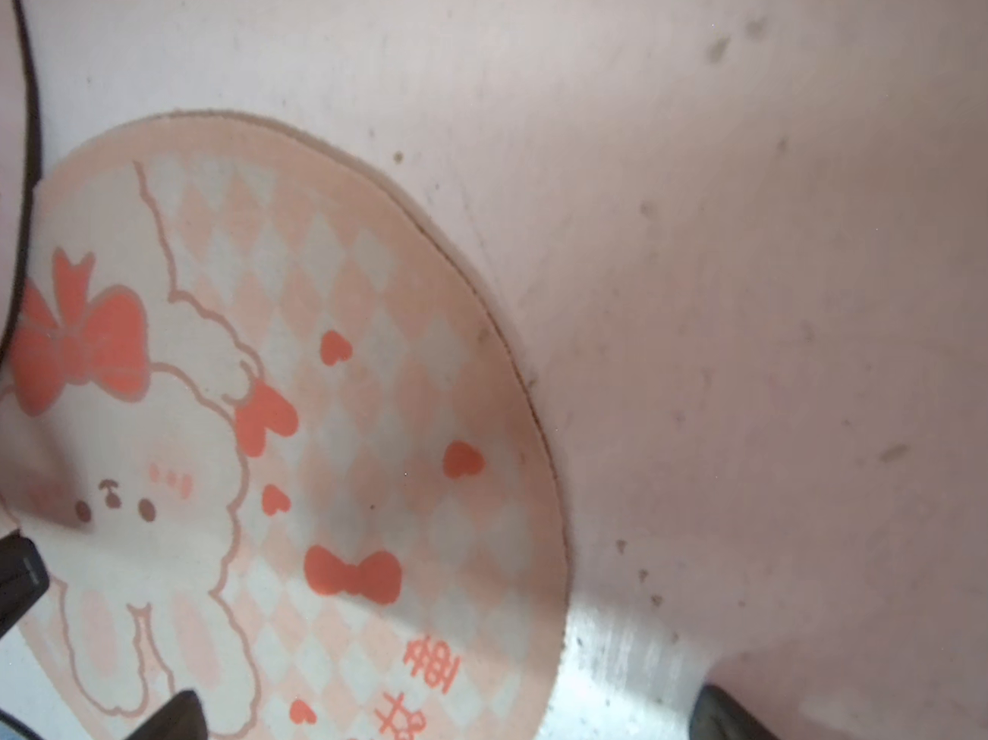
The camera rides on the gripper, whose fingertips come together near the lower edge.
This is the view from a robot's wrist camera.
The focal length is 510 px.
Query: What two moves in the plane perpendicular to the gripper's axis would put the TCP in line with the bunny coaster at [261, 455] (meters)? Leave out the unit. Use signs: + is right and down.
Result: -0.048, -0.027
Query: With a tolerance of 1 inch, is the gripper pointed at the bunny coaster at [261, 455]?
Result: No.
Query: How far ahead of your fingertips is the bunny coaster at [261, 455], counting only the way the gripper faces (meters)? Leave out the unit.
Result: 0.045
